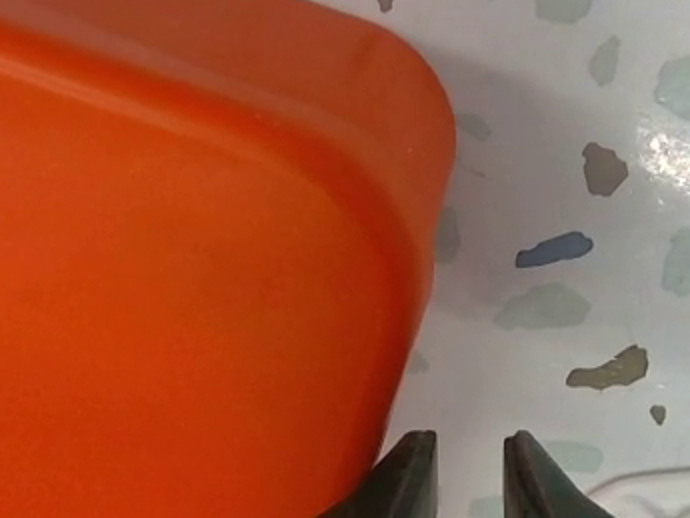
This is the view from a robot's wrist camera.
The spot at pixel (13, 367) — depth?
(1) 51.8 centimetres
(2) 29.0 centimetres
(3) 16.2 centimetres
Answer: 3
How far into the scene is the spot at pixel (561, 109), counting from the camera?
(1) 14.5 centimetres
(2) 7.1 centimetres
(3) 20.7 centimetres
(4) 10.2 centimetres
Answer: 1
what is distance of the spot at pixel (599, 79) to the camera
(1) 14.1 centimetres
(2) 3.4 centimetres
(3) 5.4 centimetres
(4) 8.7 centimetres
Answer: 1
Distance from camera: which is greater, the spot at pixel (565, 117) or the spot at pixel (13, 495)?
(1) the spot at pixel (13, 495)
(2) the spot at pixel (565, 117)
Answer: 1
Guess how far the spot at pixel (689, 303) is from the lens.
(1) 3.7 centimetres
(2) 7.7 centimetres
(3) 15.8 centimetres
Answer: 3
